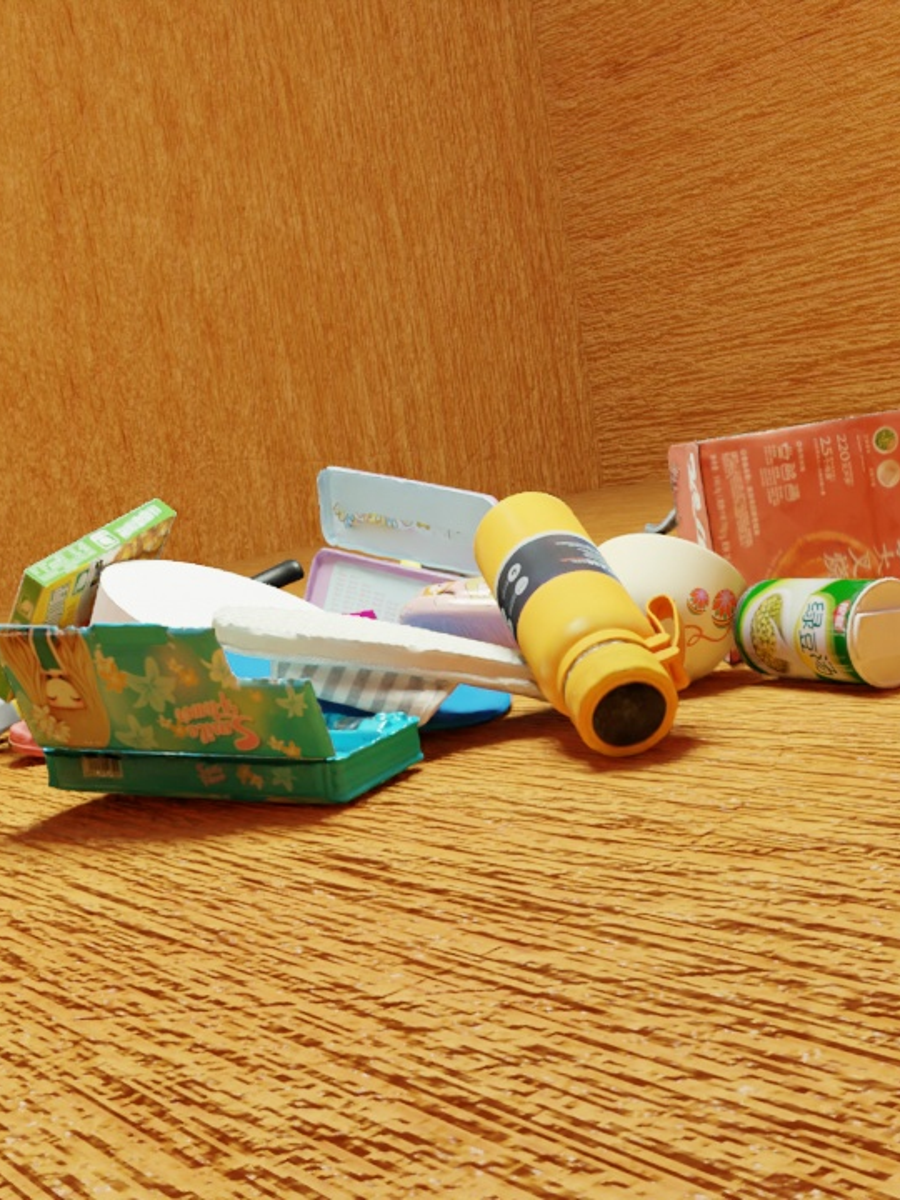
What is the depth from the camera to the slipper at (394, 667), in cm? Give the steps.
Edges: (213, 631), (543, 697)
Real span parallel to the image plane ≈ 21.8 cm
Apparent span = √((543 - 213)² + (697 - 631)²) = 337 px
Focal length ≈ 1530 px
Distance = focal length · real span / apparent span = 1530 · 21.8 / 337 = 99.0 cm
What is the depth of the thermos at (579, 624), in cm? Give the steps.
Edges: (486, 512), (666, 736)
Real span parallel to the image plane ≈ 17.8 cm
Apparent span = √((666 - 486)² + (736 - 512)²) = 287 px
Distance = focal length · real span / apparent span = 1530 · 17.8 / 287 = 94.9 cm
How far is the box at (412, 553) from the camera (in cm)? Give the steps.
Edges: (320, 471), (495, 503)
Real span parallel to the image plane ≈ 15.2 cm
Apparent span = √((495 - 320)² + (503 - 471)²) = 178 px
Distance = focal length · real span / apparent span = 1530 · 15.2 / 178 = 130.7 cm
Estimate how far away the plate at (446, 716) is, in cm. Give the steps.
Edges: (231, 670), (511, 708)
Real span parallel to the image plane ≈ 19.8 cm
Apparent span = √((511 - 231)² + (708 - 670)²) = 283 px
Distance = focal length · real span / apparent span = 1530 · 19.8 / 283 = 107.0 cm
